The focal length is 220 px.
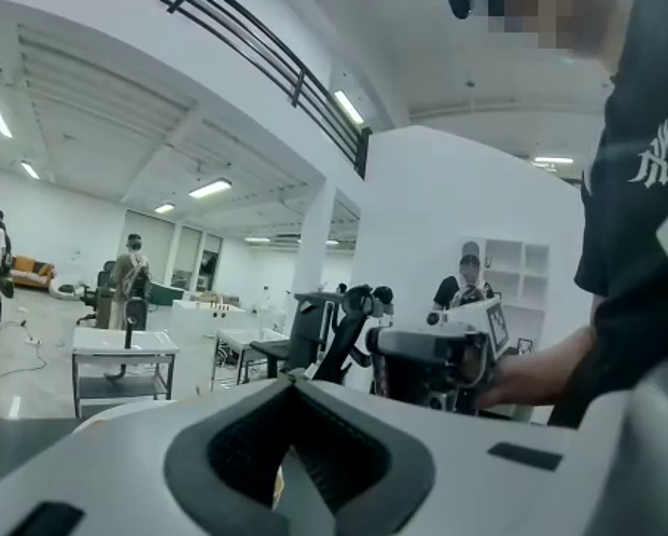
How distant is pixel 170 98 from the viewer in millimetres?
1436

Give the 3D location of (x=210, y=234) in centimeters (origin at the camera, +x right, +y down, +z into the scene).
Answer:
(-328.8, -94.6, 532.3)

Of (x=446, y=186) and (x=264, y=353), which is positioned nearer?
(x=264, y=353)

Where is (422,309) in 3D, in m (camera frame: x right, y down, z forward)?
(1.016, 0.462, 2.503)

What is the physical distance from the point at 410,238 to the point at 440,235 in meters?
0.36

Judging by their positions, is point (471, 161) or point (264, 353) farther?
point (471, 161)

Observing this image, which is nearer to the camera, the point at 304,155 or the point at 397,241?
the point at 304,155

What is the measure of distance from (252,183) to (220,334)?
2539 millimetres

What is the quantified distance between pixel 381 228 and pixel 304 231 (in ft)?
3.58

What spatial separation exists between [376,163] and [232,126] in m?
2.31

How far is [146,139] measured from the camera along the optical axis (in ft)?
6.58

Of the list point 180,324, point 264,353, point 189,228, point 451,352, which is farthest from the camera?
point 189,228

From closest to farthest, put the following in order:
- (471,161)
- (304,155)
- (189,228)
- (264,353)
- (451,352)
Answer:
(451,352) → (264,353) → (304,155) → (471,161) → (189,228)

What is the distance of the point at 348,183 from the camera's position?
2.99 metres

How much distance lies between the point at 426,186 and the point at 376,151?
42.69 inches

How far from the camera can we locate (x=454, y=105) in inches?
169.96

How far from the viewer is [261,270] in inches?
247.71

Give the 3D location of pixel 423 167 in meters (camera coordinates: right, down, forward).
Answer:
(1.252, -1.351, 2.886)

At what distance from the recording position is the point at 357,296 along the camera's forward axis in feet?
3.99

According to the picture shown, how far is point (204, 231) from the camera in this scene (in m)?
5.24

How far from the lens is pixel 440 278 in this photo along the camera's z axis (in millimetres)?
2485

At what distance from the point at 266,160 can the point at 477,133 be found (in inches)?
188.42

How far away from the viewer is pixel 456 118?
4.51 m
